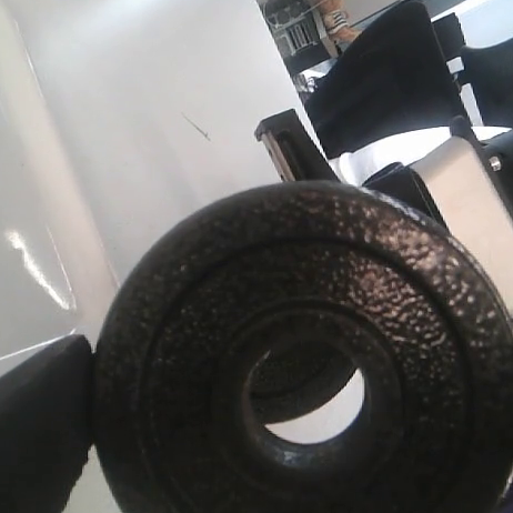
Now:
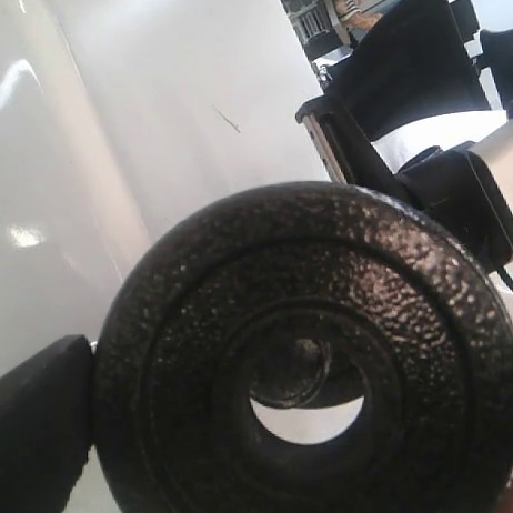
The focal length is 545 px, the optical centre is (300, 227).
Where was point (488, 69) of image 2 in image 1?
[468, 85]
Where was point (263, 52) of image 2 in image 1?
[240, 63]
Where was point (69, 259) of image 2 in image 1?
[14, 266]
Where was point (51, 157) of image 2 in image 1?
[2, 162]
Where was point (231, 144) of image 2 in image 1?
[200, 153]
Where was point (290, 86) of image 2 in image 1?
[267, 96]
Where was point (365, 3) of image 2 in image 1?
[354, 17]
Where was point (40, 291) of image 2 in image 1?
out of view
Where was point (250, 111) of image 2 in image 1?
[222, 121]
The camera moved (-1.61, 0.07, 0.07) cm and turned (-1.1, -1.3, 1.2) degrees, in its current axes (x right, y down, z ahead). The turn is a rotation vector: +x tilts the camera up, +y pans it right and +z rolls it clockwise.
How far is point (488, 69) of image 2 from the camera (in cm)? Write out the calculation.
In image 1: (468, 85)
Lens distortion: small
With the camera's turn undone = (468, 85) rotated by (1.1, 1.3, -1.2) degrees = (479, 69)
Shift in x = 479 - 488 = -9 px, too small to triangulate
Depth ≈ 126.3 cm
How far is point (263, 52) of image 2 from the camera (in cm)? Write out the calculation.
In image 1: (240, 63)
Lens distortion: small
With the camera's turn undone = (240, 63) rotated by (1.1, 1.3, -1.2) degrees = (249, 53)
Shift in x = 249 - 263 = -14 px
Pixels from centre = 249 - 300 = -51 px
Depth = (focal length × move right - pixels from centre × move ahead) / shift = (545 × (-1.61) - (-51) × 0.07) / (-14) = (-877.45 - (-3.57)) / (-14) = -873.88 / (-14) = 62.4 cm
